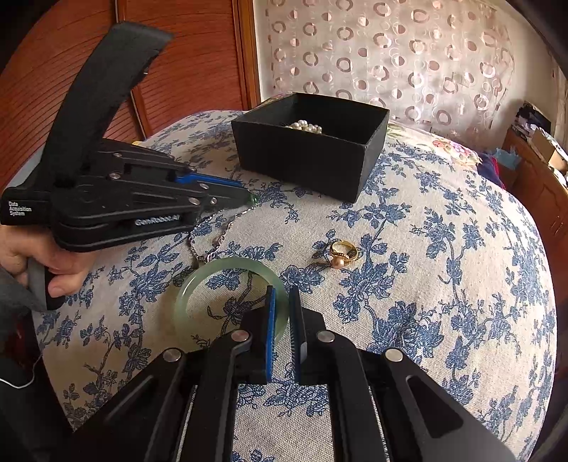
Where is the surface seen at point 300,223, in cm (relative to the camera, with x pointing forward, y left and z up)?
(17.0, -1.4, 1.3)

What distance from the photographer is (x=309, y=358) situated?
0.07 metres

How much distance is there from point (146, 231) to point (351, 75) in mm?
2107

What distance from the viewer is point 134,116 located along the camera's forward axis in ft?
2.13

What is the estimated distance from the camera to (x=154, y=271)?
0.15 metres

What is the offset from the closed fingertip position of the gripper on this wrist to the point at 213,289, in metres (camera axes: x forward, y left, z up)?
(0.007, 0.047, 0.004)

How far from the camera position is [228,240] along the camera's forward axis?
0.16 m

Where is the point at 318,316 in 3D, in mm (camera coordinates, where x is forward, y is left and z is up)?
(95, -16, -35)

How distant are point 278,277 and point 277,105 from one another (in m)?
0.20

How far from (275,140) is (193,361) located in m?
0.17

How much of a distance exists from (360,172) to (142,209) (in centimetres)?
14.6

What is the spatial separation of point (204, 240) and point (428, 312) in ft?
0.56

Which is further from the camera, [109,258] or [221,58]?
[221,58]

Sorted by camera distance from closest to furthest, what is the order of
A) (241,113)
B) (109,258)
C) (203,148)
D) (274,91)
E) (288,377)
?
(288,377) < (109,258) < (203,148) < (241,113) < (274,91)

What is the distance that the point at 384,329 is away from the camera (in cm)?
11.2

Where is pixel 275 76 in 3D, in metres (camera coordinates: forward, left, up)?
(1.772, 0.072, 1.661)

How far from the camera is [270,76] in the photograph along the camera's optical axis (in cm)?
179.7

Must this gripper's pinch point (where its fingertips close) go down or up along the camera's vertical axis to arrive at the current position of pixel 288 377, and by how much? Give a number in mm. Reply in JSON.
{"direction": "down", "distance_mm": 37}

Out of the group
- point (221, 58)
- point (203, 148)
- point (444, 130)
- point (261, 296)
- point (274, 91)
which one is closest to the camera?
point (261, 296)

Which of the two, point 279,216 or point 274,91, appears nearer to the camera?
point 279,216

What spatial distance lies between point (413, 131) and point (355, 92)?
0.95 metres

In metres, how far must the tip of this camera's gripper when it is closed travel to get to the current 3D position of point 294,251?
0.04

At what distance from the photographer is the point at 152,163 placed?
134mm

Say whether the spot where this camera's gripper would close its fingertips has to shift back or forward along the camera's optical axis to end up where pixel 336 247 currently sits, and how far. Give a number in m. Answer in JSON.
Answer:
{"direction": "forward", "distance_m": 0.023}

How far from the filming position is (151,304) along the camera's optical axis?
0.423 ft

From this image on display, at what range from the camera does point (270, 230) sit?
16.6 centimetres

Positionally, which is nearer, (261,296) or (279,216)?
(261,296)
